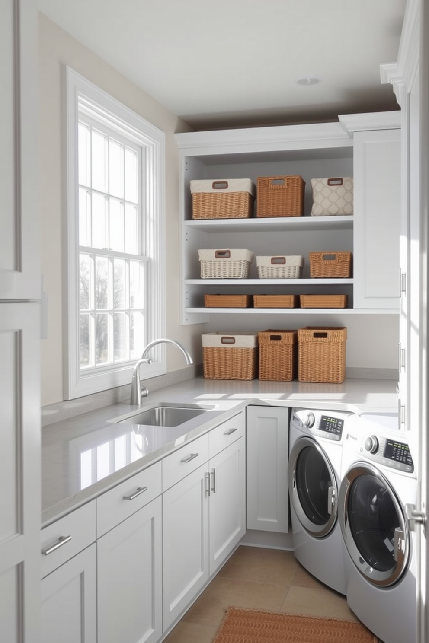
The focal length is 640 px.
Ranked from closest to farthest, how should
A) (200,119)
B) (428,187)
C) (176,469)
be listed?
(428,187) → (176,469) → (200,119)

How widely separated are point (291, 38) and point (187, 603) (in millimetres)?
2512

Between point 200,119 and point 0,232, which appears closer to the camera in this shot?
point 0,232

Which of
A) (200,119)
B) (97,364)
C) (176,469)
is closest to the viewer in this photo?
(176,469)

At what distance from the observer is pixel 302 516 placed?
10.9 feet

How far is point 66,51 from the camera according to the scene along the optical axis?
2816 millimetres

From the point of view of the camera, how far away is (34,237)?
4.70 ft

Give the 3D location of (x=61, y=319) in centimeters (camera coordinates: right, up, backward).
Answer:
(-67, 1, -282)

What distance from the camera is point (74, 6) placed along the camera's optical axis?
2.56 m

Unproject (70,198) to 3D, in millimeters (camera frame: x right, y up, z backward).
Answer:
(-635, 542, -2842)

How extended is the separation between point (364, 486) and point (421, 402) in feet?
5.13

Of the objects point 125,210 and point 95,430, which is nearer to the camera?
point 95,430

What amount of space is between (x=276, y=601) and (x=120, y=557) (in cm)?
119

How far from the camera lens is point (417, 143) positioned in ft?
5.28

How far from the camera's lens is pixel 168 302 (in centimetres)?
397

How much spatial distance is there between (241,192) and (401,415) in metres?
2.17

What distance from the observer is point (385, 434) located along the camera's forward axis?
2.67 meters

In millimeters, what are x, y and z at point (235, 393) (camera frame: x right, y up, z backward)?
(122, -411, -3666)

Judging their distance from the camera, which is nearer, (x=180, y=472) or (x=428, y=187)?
(x=428, y=187)

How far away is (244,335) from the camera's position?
420cm

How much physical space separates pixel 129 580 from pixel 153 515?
26 cm

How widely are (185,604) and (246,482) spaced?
0.96 meters

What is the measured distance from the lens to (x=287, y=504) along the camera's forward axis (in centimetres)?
351
